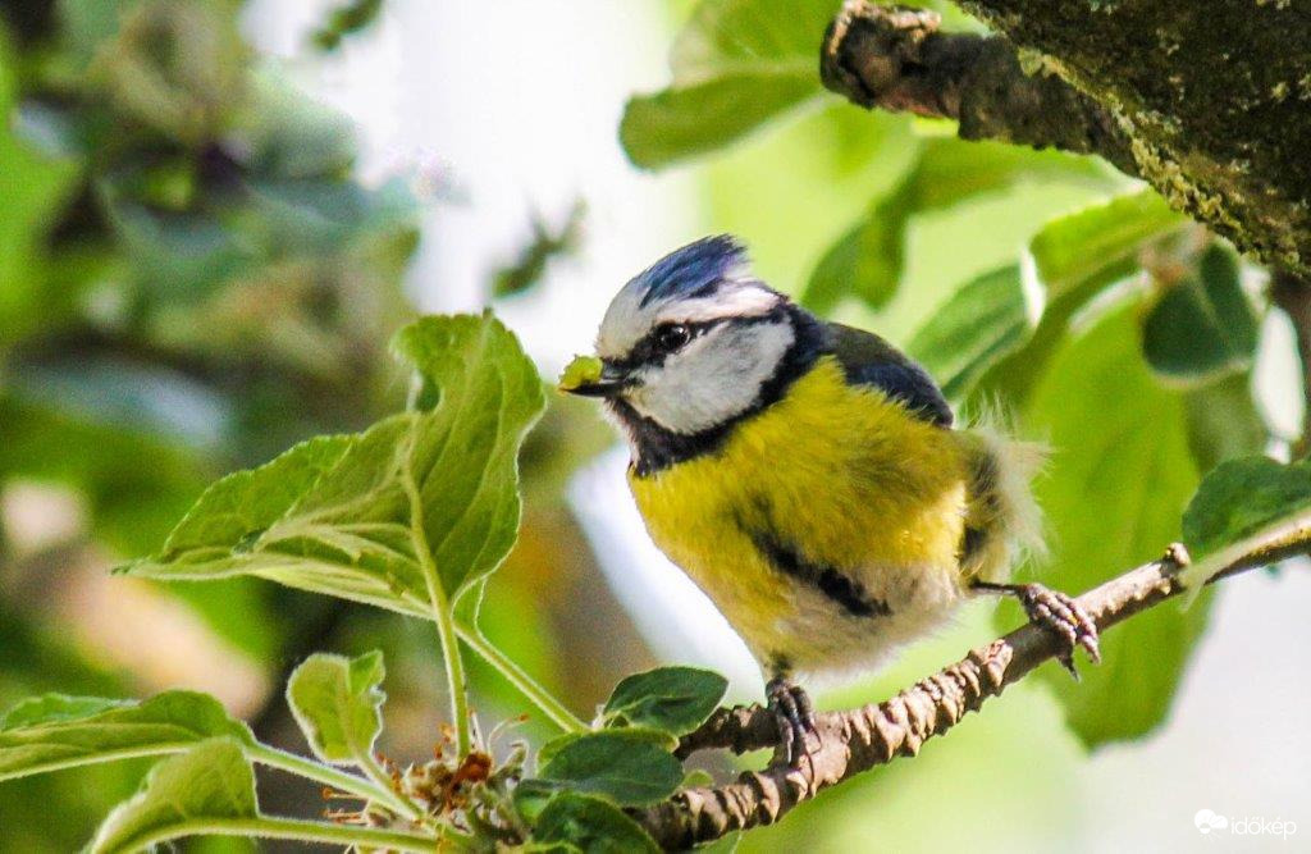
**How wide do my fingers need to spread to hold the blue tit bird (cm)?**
4.0

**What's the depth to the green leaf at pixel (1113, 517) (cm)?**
28.3

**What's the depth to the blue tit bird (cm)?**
29.7

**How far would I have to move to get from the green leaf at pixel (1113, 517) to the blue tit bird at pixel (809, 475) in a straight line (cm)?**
3.9

